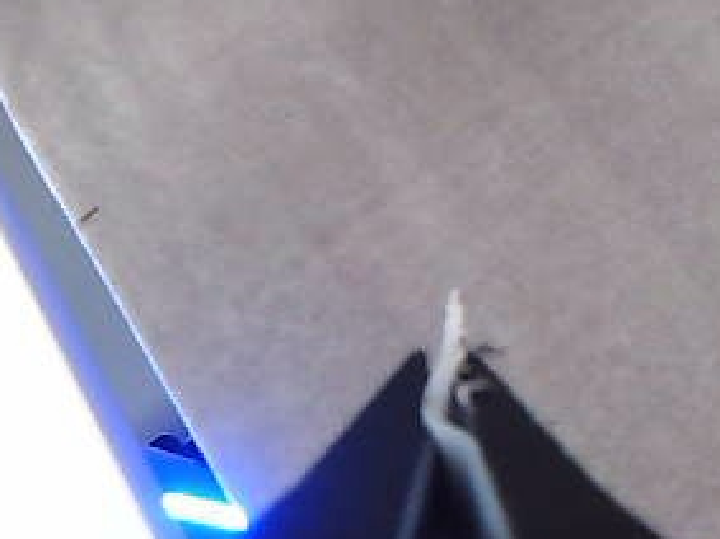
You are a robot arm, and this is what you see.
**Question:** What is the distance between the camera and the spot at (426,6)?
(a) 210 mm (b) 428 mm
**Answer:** (b)

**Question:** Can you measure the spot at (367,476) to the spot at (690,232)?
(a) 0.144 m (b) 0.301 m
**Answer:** (b)

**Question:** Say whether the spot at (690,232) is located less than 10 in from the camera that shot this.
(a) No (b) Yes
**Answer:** (a)

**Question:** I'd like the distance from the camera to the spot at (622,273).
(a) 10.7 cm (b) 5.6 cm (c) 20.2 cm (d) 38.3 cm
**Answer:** (d)

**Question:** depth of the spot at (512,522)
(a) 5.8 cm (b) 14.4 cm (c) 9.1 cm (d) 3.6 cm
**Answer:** (c)

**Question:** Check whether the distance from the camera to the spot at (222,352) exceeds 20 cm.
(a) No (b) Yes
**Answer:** (b)

